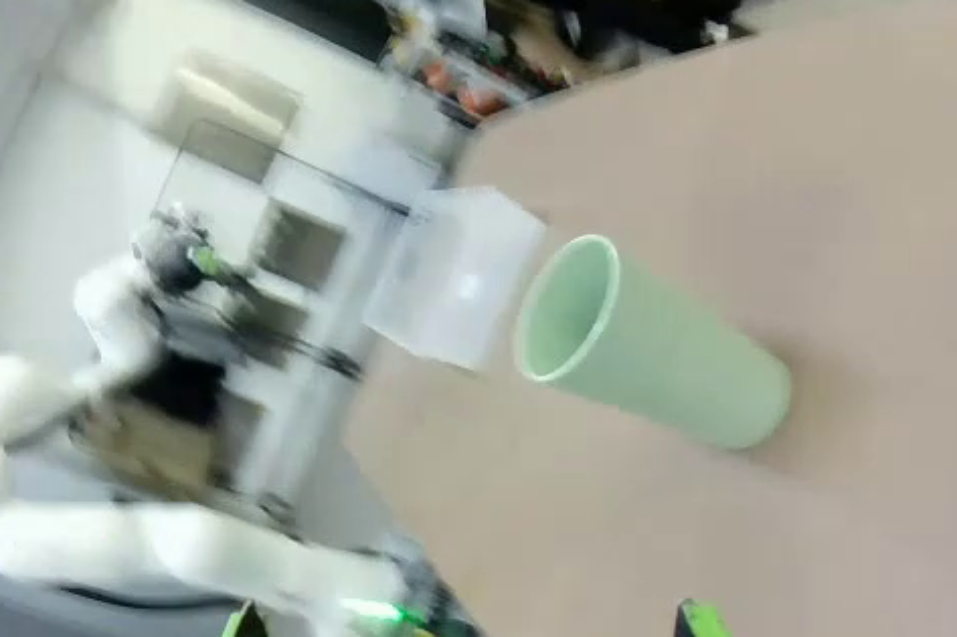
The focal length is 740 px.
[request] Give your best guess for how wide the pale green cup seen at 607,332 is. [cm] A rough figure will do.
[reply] It measures about 7 centimeters.
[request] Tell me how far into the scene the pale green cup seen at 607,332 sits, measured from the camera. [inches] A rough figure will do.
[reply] That's 14 inches.
